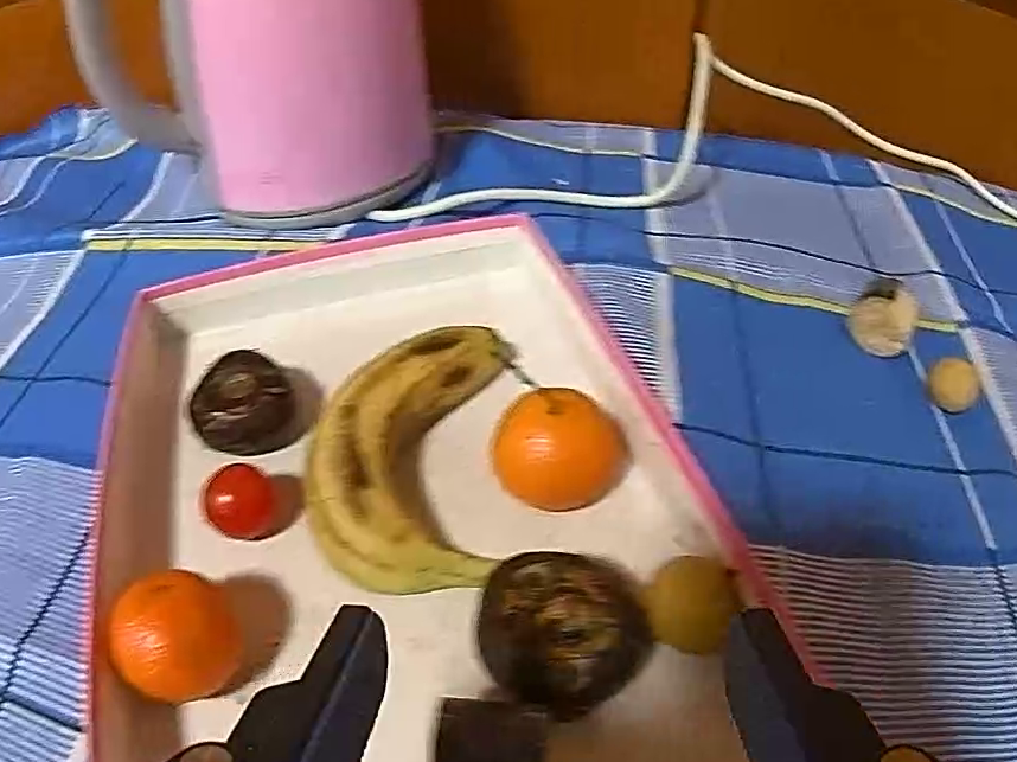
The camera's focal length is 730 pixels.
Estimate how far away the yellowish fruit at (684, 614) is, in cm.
21.2
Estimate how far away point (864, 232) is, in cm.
41.5
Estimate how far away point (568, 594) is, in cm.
19.0
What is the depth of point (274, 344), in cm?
30.7
